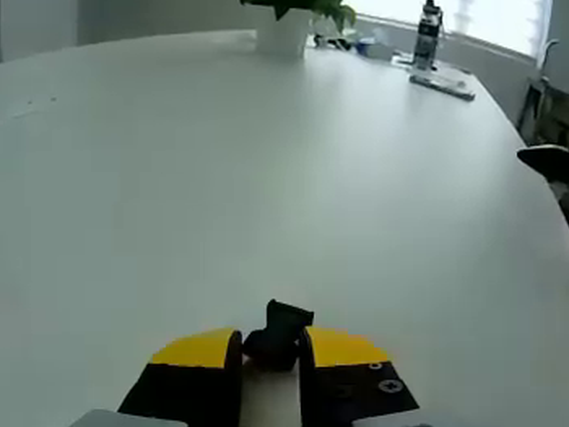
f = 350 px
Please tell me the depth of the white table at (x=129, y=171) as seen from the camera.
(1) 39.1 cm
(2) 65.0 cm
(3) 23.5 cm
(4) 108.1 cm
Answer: 3
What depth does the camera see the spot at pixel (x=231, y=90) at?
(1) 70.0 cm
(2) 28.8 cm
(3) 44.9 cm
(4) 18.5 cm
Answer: 3
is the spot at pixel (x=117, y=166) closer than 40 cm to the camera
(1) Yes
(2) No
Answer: 1
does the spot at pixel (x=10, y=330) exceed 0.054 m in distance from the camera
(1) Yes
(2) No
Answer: 1
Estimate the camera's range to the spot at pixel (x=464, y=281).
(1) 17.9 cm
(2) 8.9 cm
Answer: 1
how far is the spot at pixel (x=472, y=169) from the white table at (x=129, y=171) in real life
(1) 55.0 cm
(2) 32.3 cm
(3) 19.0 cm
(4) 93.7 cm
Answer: 2
